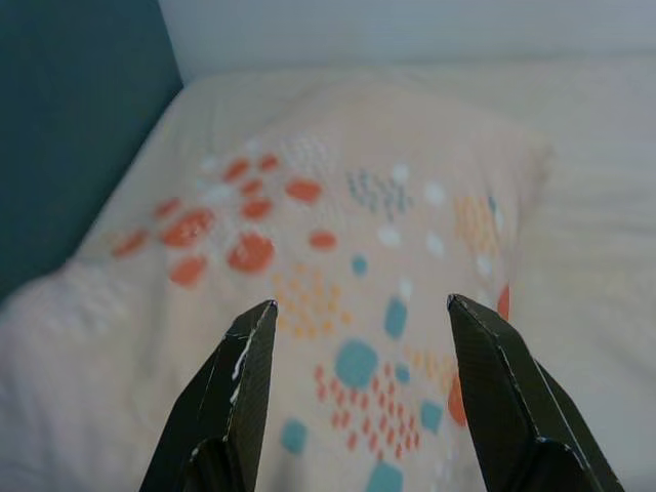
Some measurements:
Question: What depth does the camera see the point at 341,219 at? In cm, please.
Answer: 32.4 centimeters

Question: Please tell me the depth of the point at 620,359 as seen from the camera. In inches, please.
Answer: 14.8 inches

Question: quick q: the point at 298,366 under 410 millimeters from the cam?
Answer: yes

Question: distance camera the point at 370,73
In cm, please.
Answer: 85.8 centimeters

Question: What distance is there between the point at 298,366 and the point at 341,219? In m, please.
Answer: 0.121 meters

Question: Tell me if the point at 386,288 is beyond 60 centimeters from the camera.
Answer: no

